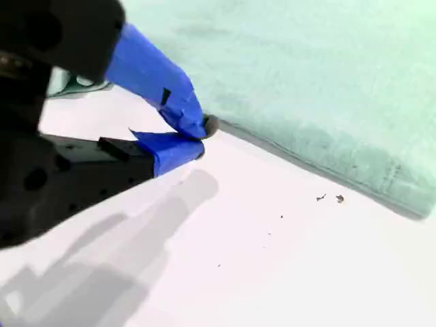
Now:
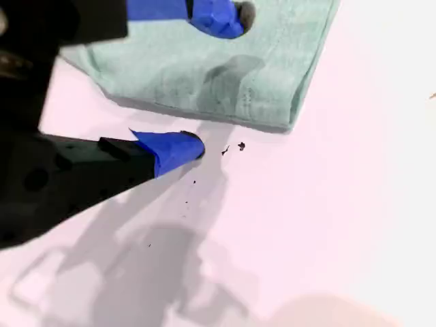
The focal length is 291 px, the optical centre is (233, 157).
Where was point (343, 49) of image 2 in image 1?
out of view
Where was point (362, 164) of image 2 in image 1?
out of view
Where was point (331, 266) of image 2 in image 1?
out of view
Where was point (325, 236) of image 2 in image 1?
out of view
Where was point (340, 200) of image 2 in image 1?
out of view
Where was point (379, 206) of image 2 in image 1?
out of view
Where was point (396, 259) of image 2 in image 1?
out of view
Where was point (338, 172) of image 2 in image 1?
out of view
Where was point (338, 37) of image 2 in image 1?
out of view
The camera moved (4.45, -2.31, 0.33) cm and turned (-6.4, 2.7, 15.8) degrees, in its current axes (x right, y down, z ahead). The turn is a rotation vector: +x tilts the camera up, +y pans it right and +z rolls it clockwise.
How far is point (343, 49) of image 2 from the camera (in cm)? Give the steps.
In image 1: out of view, so can't triangulate
Depth by eye ≈ 15.2 cm
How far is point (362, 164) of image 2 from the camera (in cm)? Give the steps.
In image 1: out of view, so can't triangulate
Depth by eye ≈ 12.3 cm
